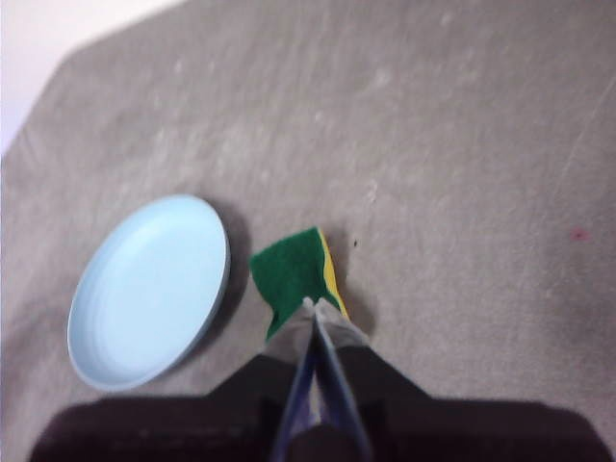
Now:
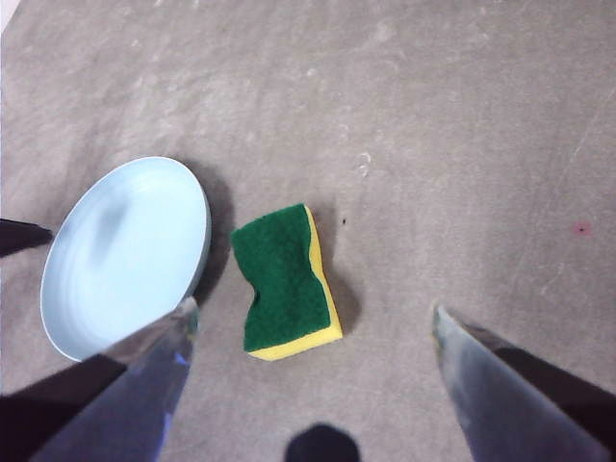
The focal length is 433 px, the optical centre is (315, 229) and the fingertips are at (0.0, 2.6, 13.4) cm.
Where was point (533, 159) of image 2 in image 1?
[528, 176]
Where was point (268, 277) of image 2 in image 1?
[285, 297]
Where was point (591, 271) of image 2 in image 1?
[592, 273]
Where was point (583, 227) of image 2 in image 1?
[580, 233]
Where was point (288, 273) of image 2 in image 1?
[304, 291]
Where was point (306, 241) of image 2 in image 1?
[320, 260]
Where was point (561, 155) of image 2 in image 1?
[553, 170]
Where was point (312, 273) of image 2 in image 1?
[327, 290]
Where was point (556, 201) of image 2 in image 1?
[553, 212]
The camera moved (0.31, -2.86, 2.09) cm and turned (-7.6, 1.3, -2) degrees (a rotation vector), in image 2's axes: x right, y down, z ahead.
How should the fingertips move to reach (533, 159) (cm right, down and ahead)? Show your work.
Same point in image 1: (528, 176)
Lens distortion: small
With the camera's turn undone = (528, 176) rotated by (7.6, -1.3, 2) degrees = (524, 125)
Shift in y = 125 - 159 = -34 px
Pixels from centre = 125 - 229 = -104 px
Depth = (focal length × move down - pixels from centre × move ahead) / shift = (433 × (-2.86) - (-104) × 2.09) / (-34) = (-1238.38 - (-217.36)) / (-34) = -1021.02 / (-34) = 30.0 cm
Right of the camera = (x - centre x) × depth / focal length = (533 - 315) × 30.0 / 433 = 15.1 cm
Down from the camera = (y - centre y) × depth / focal length = (159 - 229) × 30.0 / 433 = -4.8 cm
Offset = (right, down, depth) - fingertips = (15.1, -4.8, 30.0) - (0.0, 2.6, 13.4) = (15.1, -7.4, 16.6) cm
If I closed now, would that point be between the fingertips? no
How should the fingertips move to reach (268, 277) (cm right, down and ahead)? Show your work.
Same point in image 1: (285, 297)
Lens distortion: small
With the camera's turn undone = (285, 297) rotated by (7.6, -1.3, 2) degrees = (274, 238)
Shift in y = 238 - 277 = -39 px
Pixels from centre = 238 - 229 = 9 px
Depth = (focal length × move down - pixels from centre × move ahead) / shift = (433 × (-2.86) - 9 × 2.09) / (-39) = (-1238.38 - 18.81) / (-39) = -1257.19 / (-39) = 32.2 cm
Right of the camera = (x - centre x) × depth / focal length = (268 - 315) × 32.2 / 433 = -3.5 cm
Down from the camera = (y - centre y) × depth / focal length = (277 - 229) × 32.2 / 433 = 3.6 cm
Offset = (right, down, depth) - fingertips = (-3.5, 3.6, 32.2) - (0.0, 2.6, 13.4) = (-3.5, 1.0, 18.8) cm
If I closed now, would that point be between the fingertips? no
